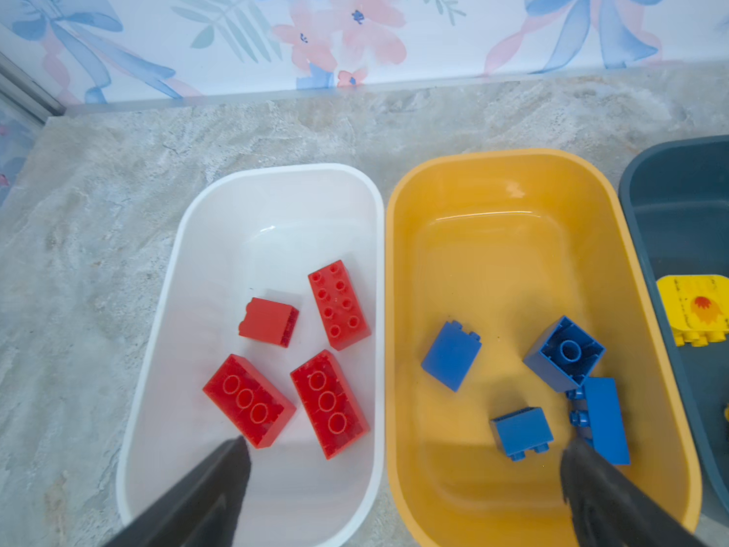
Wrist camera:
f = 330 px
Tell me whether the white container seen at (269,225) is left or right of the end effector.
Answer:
Easy: left.
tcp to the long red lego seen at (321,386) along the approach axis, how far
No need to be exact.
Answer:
Around 5 in to go.
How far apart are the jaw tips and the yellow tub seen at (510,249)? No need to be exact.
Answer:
approx 9 in
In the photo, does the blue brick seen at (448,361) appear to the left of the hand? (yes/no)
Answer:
No.
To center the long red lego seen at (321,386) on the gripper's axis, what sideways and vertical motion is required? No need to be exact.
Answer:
To center the long red lego seen at (321,386) on the tool axis, the gripper moves 2 in left and 4 in down.
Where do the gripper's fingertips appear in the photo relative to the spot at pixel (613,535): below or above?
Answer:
In the photo, the gripper's fingertips are above the spot at pixel (613,535).
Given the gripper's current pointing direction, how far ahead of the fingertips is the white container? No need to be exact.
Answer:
Roughly 10 in.
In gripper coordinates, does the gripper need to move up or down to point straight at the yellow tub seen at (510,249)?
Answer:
In the tool frame, the vertical direction toward the yellow tub seen at (510,249) is down.
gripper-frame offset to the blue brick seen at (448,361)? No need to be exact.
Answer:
The hand-frame displacement from the fingertips to the blue brick seen at (448,361) is 1 in right, 3 in down and 5 in forward.
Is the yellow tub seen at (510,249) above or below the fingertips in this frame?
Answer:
The yellow tub seen at (510,249) appears above the fingertips in the frame.
